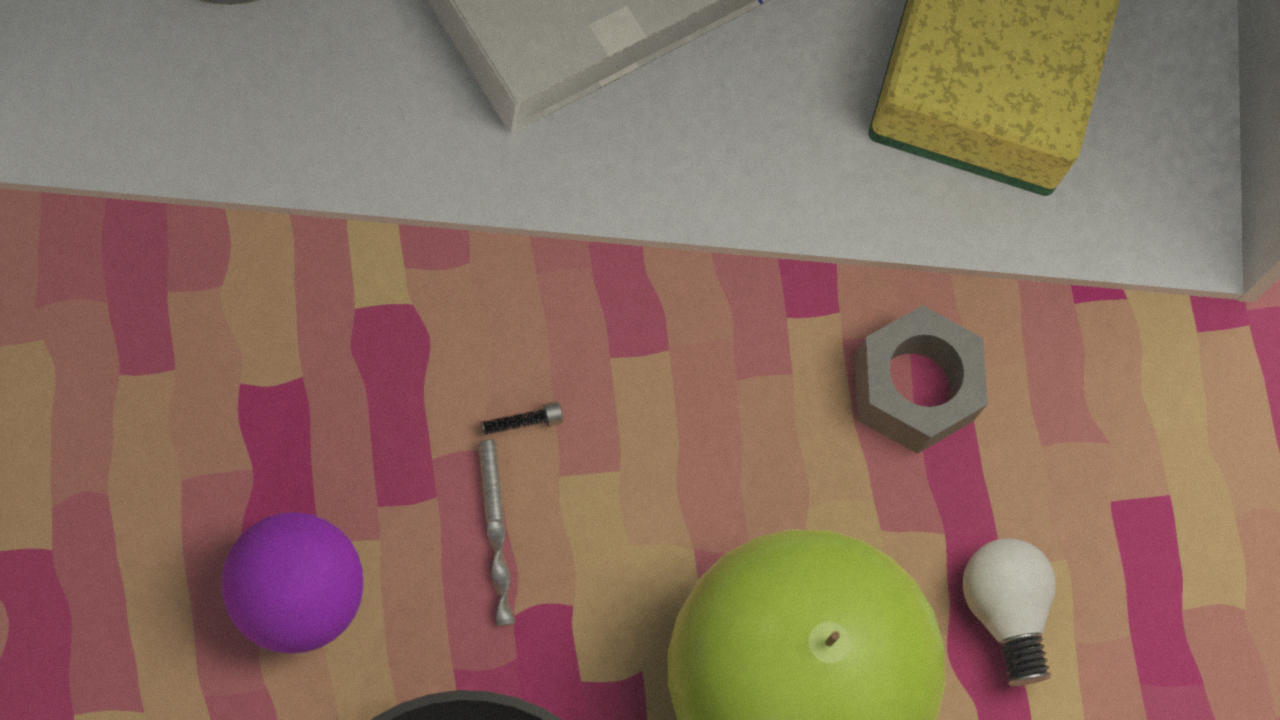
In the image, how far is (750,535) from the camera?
81.6 centimetres

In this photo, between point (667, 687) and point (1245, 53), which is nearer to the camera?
point (667, 687)

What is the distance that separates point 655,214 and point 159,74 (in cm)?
16.9

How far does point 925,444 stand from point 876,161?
0.101m

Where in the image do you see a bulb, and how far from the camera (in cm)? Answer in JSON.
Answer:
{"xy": [1013, 603], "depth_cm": 79.2}

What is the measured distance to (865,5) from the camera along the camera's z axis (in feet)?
2.860

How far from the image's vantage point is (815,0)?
0.870 meters

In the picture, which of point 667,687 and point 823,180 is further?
point 823,180

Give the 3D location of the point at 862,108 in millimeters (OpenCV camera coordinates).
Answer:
(75, -85, 860)

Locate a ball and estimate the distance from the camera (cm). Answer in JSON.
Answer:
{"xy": [292, 582], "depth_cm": 75.3}

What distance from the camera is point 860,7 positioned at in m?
0.871

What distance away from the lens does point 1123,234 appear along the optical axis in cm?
85.6

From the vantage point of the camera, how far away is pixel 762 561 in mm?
747

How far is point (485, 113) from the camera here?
2.770ft

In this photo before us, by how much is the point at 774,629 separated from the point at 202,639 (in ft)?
0.599

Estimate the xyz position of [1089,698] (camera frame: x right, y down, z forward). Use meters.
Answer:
(0.143, 0.108, 0.813)

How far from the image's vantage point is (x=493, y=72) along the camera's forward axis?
824 mm

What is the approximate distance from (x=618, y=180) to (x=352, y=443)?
12.4 centimetres
